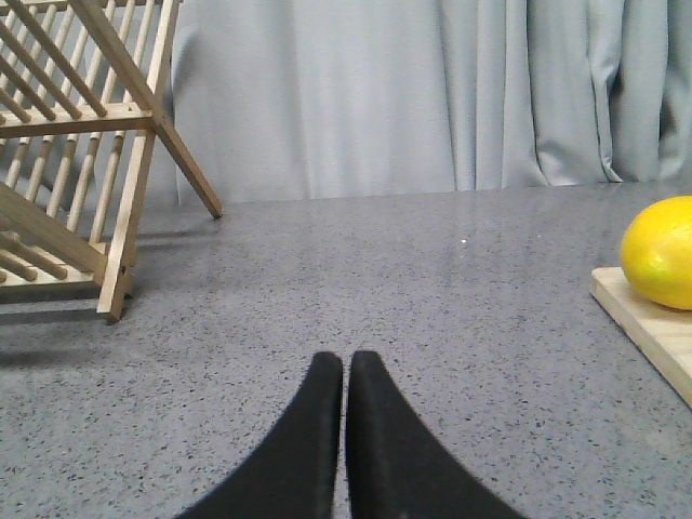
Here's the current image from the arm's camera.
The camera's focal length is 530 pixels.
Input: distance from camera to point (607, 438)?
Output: 24.8 centimeters from the camera.
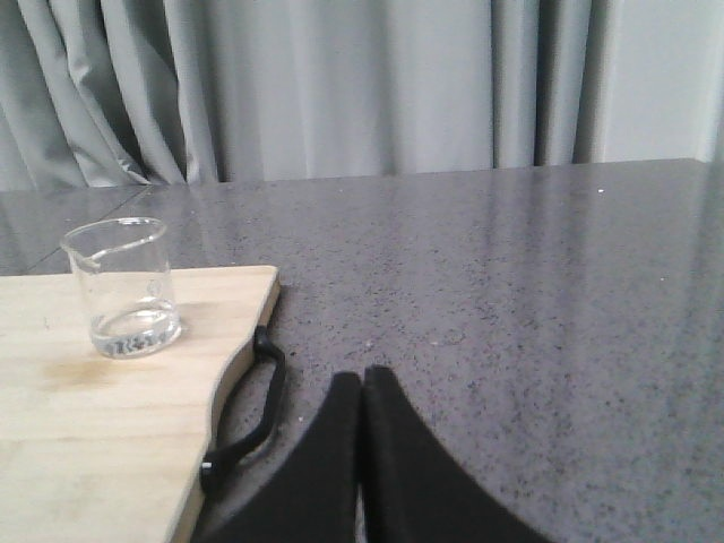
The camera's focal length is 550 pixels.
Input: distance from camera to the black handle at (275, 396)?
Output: 27.0 centimeters from the camera.
